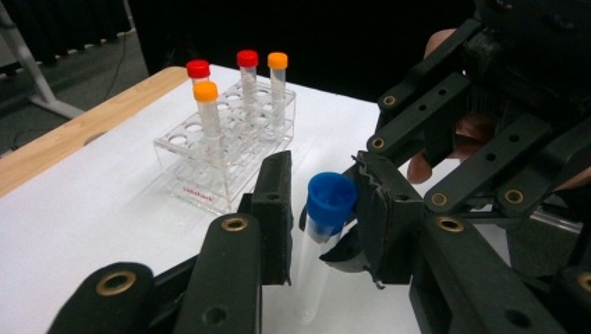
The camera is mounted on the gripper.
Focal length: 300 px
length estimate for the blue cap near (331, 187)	2 cm
